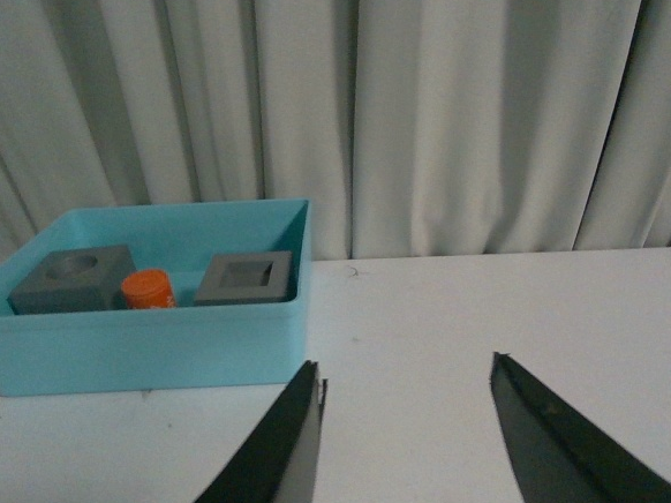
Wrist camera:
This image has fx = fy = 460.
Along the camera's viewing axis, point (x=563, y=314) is 0.529m out.
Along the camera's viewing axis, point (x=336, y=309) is 0.557m out.
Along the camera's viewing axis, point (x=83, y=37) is 0.525m out.
